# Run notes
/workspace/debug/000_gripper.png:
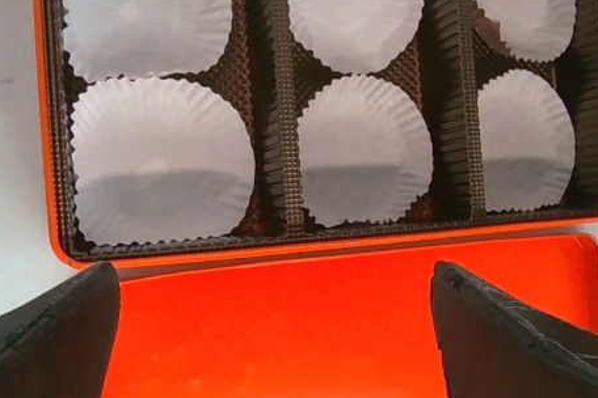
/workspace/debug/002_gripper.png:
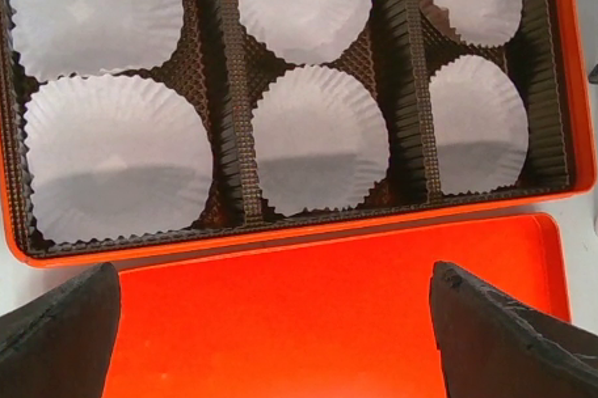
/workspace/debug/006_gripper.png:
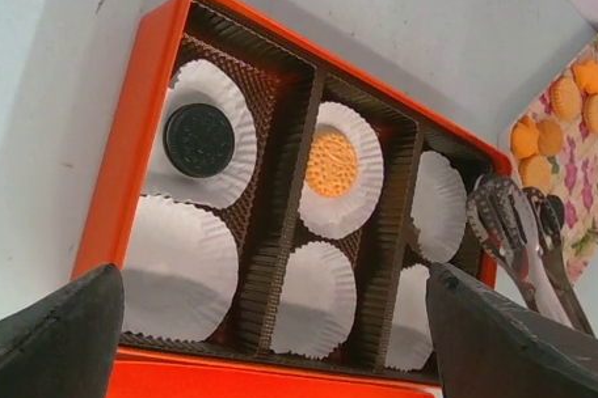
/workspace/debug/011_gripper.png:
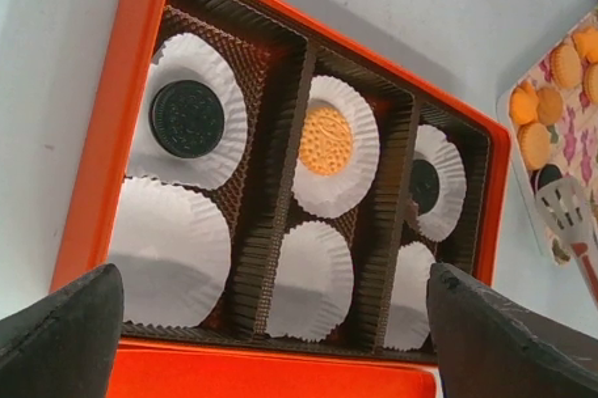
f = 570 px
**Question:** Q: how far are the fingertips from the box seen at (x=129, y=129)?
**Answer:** About 0.147 m from the box seen at (x=129, y=129).

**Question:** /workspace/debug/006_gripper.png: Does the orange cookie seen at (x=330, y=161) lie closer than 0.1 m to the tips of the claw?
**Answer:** no

